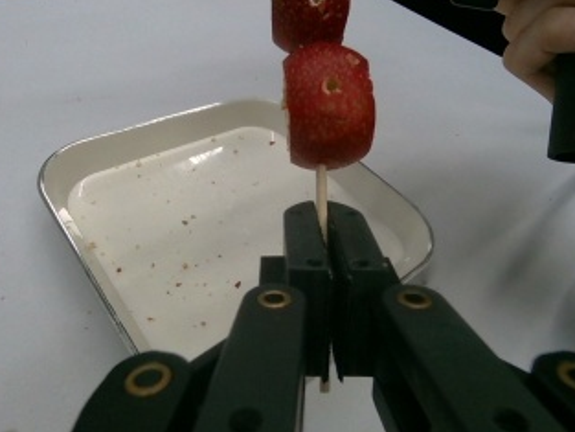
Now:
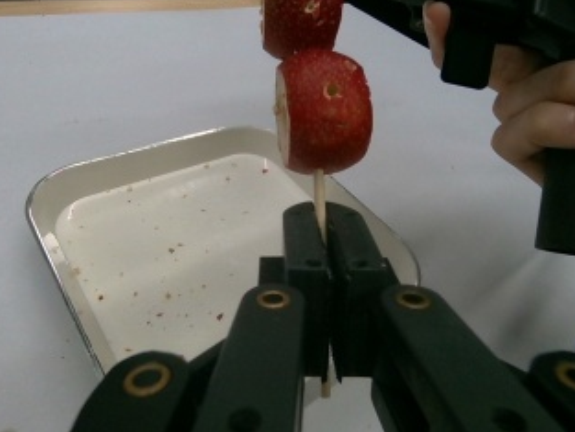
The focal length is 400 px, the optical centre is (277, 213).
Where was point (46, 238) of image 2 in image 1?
[61, 213]
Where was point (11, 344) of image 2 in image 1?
[34, 317]
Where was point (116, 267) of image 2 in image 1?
[132, 240]
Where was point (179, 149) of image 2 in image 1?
[185, 123]
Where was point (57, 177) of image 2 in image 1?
[67, 153]
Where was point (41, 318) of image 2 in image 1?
[61, 292]
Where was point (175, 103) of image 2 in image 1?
[177, 79]
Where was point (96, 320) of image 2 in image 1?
[116, 292]
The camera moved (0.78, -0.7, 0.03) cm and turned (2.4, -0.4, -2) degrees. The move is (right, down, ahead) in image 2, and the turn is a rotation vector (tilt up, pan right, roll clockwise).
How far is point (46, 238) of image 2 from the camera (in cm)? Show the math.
Match in image 1: (61, 213)
Lens distortion: small
Without the rotation = (61, 213) rotated by (-2.4, 0.4, 2) degrees = (64, 222)
Shift in x = 64 - 46 = 18 px
Pixels from centre = 64 - 277 = -213 px
Depth = (focal length * move right - pixels from centre * move ahead) / shift = (400 * 0.78 - (-213) * 0.03) / 18 = (312 - (-6.39)) / 18 = 318.39 / 18 = 17.7 cm
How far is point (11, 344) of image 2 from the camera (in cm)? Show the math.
Match in image 1: (34, 317)
Lens distortion: small
Without the rotation = (34, 317) rotated by (-2.4, 0.4, 2) degrees = (31, 326)
Shift in x = 31 - 11 = 20 px
Pixels from centre = 31 - 277 = -246 px
Depth = (focal length * move right - pixels from centre * move ahead) / shift = (400 * 0.78 - (-246) * 0.03) / 20 = (312 - (-7.38)) / 20 = 319.38 / 20 = 16.0 cm
